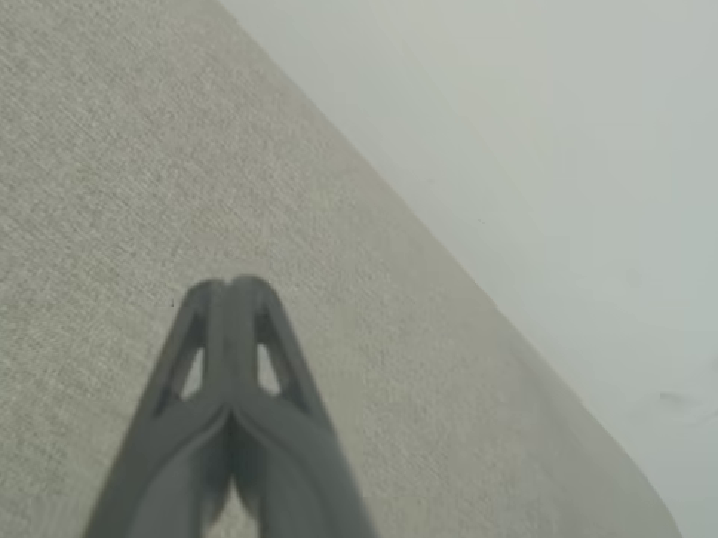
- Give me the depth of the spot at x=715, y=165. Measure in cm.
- 70.6 cm
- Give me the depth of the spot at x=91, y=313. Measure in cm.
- 21.6 cm
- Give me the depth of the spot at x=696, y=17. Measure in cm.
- 61.2 cm
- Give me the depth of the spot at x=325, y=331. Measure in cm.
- 31.8 cm
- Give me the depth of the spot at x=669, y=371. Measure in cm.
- 89.4 cm
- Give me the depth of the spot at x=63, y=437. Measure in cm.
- 19.1 cm
